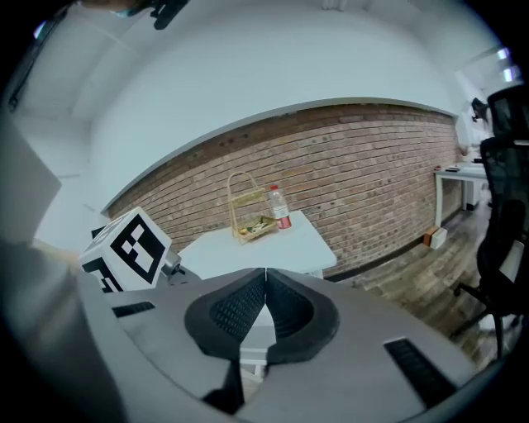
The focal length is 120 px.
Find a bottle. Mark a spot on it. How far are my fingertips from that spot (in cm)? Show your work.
Where the fingertips would meet: at (257, 266), depth ≈ 10.7 cm
Bottle: at (279, 206), depth ≈ 52.6 cm
Ahead = object depth − fingertip depth = 52.6 − 10.7 = 41.9 cm
Right of the fingertips ≈ 6.7 cm
Down from the fingertips ≈ -5.7 cm
Distance = √(ahead² + right² + down²) = √(41.9² + 6.7² + (-5.7)²) = 42.8 cm
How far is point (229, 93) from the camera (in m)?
0.640
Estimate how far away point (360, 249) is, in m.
0.902
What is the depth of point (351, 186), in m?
0.814
